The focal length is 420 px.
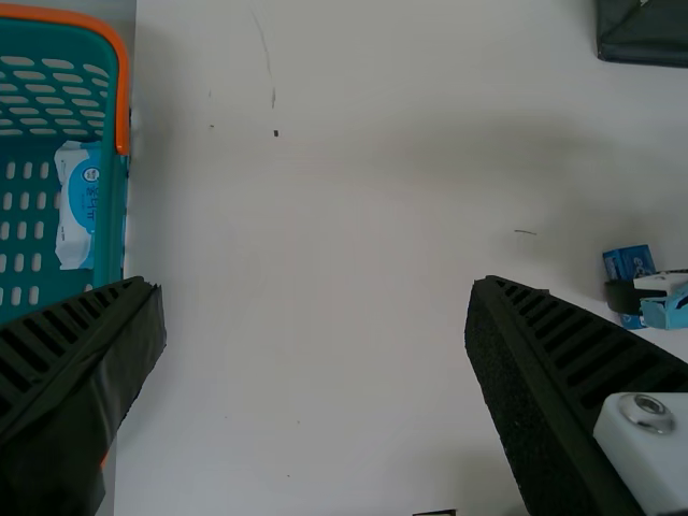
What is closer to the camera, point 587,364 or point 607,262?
point 587,364

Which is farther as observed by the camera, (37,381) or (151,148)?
(151,148)

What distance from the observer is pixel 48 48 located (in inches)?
14.07

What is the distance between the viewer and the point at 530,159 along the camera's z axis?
42.4 centimetres

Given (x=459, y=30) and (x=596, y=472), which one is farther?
(x=459, y=30)

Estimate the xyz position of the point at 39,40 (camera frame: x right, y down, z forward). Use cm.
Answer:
(-25.5, -17.7, 34.8)

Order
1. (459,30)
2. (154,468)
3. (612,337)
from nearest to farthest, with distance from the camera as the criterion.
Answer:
(612,337)
(154,468)
(459,30)

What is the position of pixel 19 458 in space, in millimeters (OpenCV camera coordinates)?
(-49, 31, 62)

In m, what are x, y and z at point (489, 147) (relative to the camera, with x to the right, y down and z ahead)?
(0.146, -0.104, 0.420)

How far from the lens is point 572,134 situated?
0.44 meters

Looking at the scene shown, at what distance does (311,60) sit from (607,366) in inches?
15.84

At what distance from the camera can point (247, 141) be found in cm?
38.6

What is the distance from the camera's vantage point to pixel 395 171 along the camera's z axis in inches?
15.79

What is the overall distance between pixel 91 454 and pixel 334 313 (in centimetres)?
29.2

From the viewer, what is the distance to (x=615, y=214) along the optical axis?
0.42 metres

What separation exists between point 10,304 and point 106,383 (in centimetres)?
49.6

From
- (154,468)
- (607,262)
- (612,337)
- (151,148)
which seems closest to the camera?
(612,337)

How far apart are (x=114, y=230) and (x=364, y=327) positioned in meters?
0.21

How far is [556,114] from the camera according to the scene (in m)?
0.44

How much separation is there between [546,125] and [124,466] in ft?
1.63

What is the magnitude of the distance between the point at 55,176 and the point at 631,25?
0.65m

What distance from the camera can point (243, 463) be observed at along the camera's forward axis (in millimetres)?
334

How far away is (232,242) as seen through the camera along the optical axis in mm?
367
